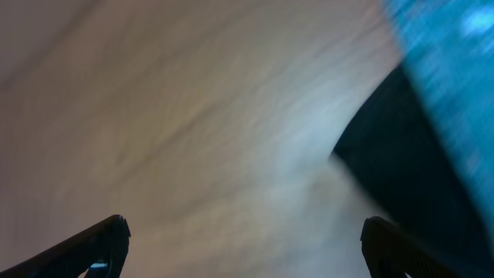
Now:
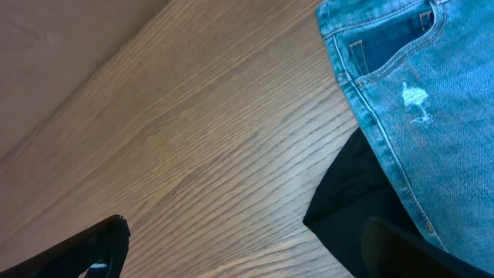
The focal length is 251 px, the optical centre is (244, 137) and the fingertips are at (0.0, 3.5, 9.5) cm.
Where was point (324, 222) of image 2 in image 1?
[353, 156]
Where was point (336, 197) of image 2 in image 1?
[369, 132]
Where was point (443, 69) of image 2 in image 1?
out of view
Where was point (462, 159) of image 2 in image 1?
out of view
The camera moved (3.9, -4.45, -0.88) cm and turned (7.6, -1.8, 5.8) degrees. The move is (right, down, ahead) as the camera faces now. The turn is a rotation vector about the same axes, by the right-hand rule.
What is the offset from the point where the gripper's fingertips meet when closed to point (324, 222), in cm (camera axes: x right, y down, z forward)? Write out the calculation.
Match in image 1: (353, 156)
Lens distortion: small
Corrected for the turn = (353, 156) rotated by (-7.6, 1.8, -5.8) degrees = (368, 179)
Shift in x = 368 - 324 = 44 px
Pixels from centre = 368 - 244 = 124 px
Depth = (focal length * move right - pixels from centre * move ahead) / shift = (251 * 3.9 - 124 * (-0.88)) / 44 = (978.9 - (-109.12)) / 44 = 1088.02 / 44 = 24.7 cm
Right of the camera = (x - centre x) * depth / focal length = (324 - 244) * 24.7 / 251 = 7.9 cm
Down from the camera = (y - centre y) * depth / focal length = (222 - 137) * 24.7 / 251 = 8.4 cm
Offset = (right, down, depth) - fingertips = (7.9, 8.4, 24.7) - (0.0, 3.5, 9.5) = (7.9, 4.9, 15.2) cm
Would the fingertips close on that exact spot? no
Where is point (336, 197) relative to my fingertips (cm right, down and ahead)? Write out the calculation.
Match in image 1: (369, 132)
Lens distortion: small
Corrected for the turn = (369, 132) rotated by (-7.6, 1.8, -5.8) degrees = (380, 152)
Shift in y = 152 - 197 = -45 px
Pixels from centre = 152 - 137 = 15 px
Depth = (focal length * move down - pixels from centre * move ahead) / shift = (251 * (-4.45) - 15 * (-0.88)) / (-45) = (-1116.95 - (-13.2)) / (-45) = -1103.75 / (-45) = 24.5 cm
Right of the camera = (x - centre x) * depth / focal length = (336 - 244) * 24.5 / 251 = 9.0 cm
Down from the camera = (y - centre y) * depth / focal length = (197 - 137) * 24.5 / 251 = 5.9 cm
Offset = (right, down, depth) - fingertips = (9.0, 5.9, 24.5) - (0.0, 3.5, 9.5) = (9.0, 2.4, 15.0) cm
Would the fingertips close on that exact spot? no
